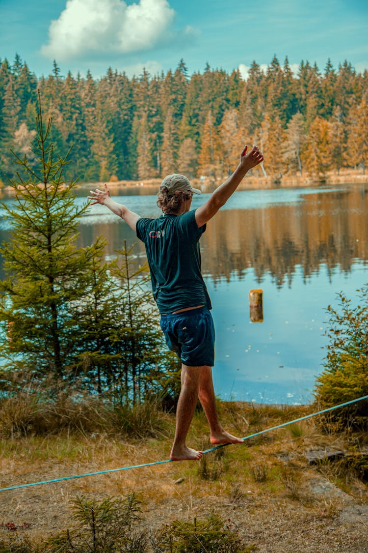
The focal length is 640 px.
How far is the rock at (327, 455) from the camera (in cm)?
484.4
